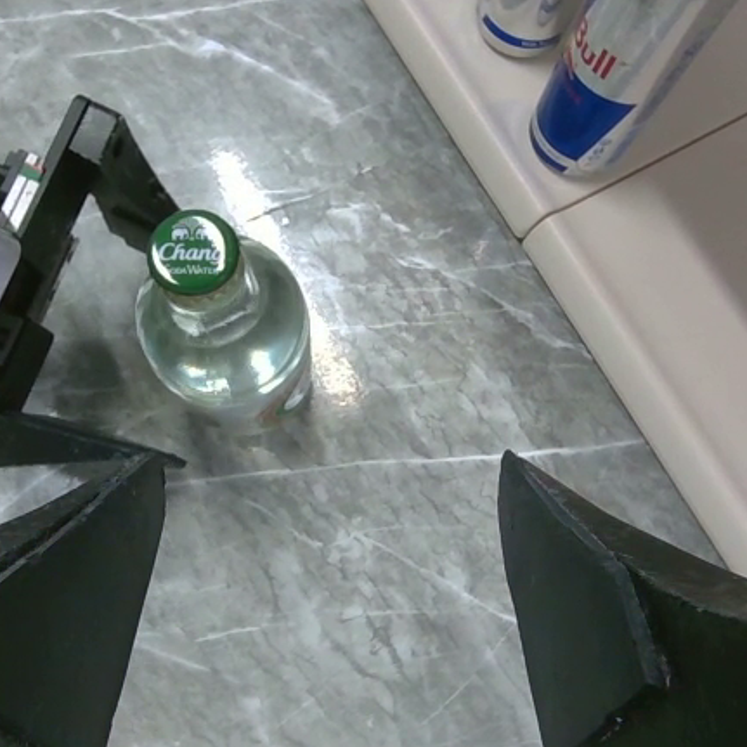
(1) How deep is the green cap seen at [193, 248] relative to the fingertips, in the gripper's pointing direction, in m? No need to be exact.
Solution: around 0.08 m
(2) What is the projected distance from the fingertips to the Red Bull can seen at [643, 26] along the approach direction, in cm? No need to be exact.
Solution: around 20 cm
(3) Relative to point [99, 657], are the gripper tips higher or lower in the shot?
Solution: higher
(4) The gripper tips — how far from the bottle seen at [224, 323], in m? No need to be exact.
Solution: around 0.09 m
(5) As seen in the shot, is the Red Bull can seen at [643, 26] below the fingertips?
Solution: no
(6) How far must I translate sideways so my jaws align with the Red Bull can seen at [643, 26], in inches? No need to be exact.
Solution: right 5 in
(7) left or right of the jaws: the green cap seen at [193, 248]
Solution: left
